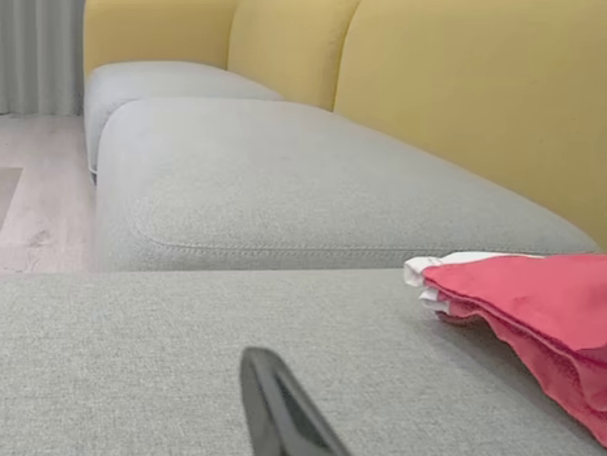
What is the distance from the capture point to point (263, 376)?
9.7 cm

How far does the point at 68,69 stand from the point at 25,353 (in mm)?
3561

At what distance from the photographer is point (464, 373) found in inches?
14.13

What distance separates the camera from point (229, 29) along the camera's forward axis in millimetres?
2877

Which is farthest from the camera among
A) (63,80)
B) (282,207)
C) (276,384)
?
(63,80)

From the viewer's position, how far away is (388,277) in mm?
503

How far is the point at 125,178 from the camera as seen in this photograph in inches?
35.83

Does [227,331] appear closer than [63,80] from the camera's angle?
Yes

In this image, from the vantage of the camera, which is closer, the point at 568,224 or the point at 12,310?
the point at 12,310

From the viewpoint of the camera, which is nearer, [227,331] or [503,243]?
[227,331]

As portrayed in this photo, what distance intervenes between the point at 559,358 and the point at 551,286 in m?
0.048

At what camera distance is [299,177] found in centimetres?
84.4

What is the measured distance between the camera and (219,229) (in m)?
0.692

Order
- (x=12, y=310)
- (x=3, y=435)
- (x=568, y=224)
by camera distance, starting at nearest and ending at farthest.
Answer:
(x=3, y=435) < (x=12, y=310) < (x=568, y=224)

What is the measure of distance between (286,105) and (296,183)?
0.833 meters

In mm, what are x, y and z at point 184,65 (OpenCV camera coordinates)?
(-456, -628, 2546)

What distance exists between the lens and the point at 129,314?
376mm

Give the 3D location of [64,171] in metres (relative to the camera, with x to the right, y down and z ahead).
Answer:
(-0.869, -0.224, 2.296)

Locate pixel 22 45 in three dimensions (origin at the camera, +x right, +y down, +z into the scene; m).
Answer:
(-1.522, -1.039, 3.420)

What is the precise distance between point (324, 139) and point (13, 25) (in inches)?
114.89

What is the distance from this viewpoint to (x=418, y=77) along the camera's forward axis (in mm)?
1407

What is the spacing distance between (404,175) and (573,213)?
0.750ft

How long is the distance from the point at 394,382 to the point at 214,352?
91 millimetres
